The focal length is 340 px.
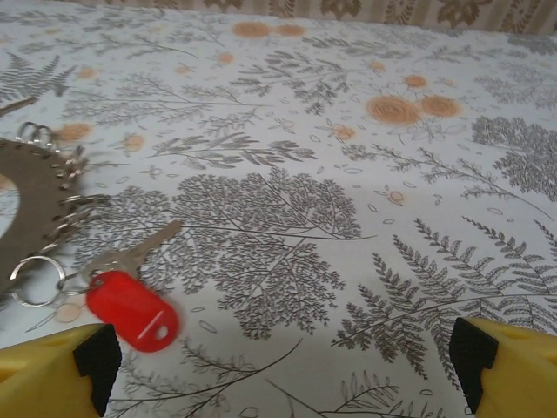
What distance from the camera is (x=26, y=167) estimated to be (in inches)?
7.86

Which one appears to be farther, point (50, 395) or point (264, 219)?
point (264, 219)

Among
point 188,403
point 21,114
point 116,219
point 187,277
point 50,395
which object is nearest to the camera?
point 50,395

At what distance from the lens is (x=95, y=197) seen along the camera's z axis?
0.614 ft

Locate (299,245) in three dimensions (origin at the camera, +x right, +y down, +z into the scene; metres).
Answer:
(0.010, 0.019, 0.181)

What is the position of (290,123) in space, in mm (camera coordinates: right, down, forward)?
(7, -63, 250)

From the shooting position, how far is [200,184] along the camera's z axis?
0.676ft

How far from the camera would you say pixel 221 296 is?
16.0cm

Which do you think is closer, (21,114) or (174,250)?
(174,250)

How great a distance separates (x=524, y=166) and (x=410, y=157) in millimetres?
79

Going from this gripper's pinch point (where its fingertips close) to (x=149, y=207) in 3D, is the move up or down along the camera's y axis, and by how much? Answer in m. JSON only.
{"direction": "up", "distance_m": 0.036}

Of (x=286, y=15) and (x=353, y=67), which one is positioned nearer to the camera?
(x=353, y=67)

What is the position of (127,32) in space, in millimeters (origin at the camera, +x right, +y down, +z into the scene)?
(-153, -175, 335)

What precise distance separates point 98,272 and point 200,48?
0.786 feet

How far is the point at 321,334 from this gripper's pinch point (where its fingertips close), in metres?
0.06

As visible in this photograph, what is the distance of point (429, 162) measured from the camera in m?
0.23

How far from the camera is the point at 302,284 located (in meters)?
0.17

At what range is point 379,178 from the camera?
0.22 m

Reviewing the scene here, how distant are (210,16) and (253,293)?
33.3cm

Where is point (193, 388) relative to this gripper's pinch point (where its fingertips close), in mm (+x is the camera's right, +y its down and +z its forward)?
(-36, 36, 41)

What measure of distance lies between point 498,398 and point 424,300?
90mm

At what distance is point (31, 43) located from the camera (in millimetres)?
312

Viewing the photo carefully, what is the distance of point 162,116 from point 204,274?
0.454 ft

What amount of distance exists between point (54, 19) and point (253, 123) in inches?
10.66

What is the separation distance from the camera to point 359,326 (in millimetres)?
154

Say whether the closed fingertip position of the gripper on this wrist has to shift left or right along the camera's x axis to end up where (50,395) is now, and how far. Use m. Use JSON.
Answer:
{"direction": "left", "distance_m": 0.048}

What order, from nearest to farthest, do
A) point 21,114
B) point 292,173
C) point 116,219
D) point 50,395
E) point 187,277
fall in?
point 50,395 < point 187,277 < point 116,219 < point 292,173 < point 21,114
